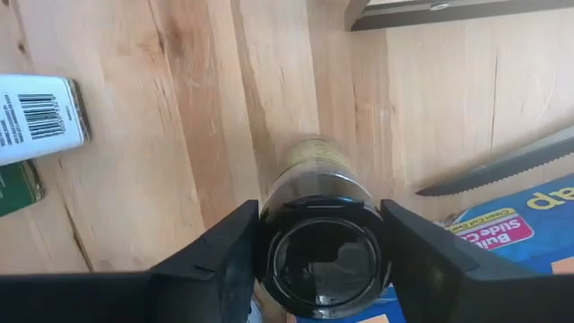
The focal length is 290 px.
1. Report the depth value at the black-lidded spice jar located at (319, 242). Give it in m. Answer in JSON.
{"estimate_m": 0.084}
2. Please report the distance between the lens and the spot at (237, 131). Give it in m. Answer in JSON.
{"estimate_m": 0.186}
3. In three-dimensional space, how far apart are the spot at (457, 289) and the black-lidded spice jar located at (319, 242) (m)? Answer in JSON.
{"estimate_m": 0.036}
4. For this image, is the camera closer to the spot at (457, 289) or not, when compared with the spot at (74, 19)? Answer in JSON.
{"estimate": true}
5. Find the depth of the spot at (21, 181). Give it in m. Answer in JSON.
{"estimate_m": 0.186}
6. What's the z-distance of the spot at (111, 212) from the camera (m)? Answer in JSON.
{"estimate_m": 0.206}
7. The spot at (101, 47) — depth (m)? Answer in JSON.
{"estimate_m": 0.177}
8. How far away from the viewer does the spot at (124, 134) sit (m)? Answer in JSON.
{"estimate_m": 0.190}
